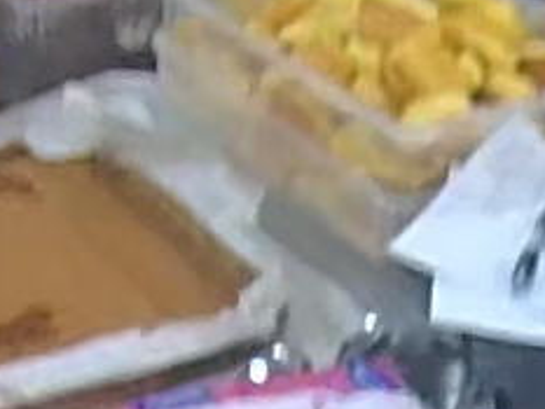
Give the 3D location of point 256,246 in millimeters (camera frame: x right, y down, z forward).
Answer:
(-14, 35, 1098)

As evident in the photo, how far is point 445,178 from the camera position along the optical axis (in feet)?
3.214

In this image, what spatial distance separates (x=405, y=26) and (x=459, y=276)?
0.245 metres

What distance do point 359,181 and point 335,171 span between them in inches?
1.30

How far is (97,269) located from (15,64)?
30.7cm

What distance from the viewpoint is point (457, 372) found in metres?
0.968

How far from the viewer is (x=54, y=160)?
1159 millimetres

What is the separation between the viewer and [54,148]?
1.174 m

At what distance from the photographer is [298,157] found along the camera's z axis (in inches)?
43.03

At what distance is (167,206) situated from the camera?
1.126 m

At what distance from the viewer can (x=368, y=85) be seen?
41.18 inches

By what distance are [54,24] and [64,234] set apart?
28.6 centimetres

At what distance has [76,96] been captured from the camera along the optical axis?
3.867 feet

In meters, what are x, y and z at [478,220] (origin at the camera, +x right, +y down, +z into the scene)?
(0.144, 0.011, 0.946)

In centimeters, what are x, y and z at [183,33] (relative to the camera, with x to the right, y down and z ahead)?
(-8.0, -15.4, 119.8)

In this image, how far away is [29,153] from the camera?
3.842 ft

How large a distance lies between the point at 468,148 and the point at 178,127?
0.315m
